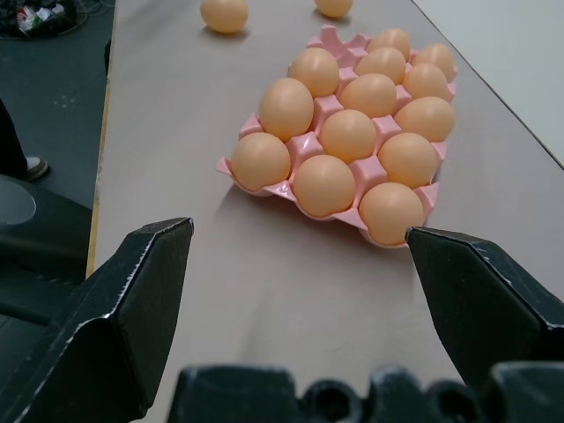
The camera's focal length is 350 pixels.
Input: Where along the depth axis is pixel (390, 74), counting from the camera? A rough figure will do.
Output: 29 centimetres
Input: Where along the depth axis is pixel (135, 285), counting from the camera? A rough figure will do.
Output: 6 centimetres
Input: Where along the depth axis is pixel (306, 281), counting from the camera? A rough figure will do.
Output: 21 centimetres
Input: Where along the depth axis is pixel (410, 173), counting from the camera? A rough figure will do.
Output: 23 centimetres
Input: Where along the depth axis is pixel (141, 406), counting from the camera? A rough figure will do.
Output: 7 centimetres
